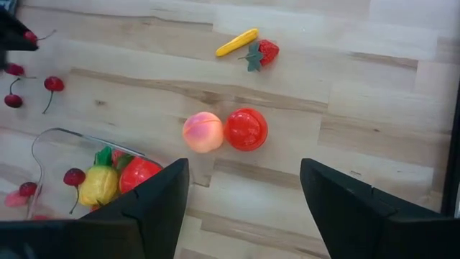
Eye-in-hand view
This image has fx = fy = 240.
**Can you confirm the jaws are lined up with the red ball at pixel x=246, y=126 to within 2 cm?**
no

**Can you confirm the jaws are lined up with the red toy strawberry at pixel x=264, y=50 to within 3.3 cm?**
no

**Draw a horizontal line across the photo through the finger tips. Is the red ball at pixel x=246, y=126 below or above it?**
above

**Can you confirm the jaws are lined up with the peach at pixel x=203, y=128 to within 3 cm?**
no

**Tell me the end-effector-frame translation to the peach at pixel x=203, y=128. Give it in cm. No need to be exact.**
left: 4 cm, then down: 5 cm, then forward: 17 cm

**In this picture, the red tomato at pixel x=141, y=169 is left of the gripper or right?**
left

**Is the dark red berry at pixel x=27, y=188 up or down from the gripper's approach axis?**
down

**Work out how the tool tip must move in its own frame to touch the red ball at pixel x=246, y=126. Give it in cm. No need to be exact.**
right: 1 cm, then down: 4 cm, then forward: 17 cm

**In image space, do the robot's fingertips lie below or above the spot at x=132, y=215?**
above

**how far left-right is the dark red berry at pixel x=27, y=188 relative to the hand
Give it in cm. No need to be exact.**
left: 31 cm

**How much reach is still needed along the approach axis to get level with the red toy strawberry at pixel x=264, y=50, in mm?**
around 219 mm

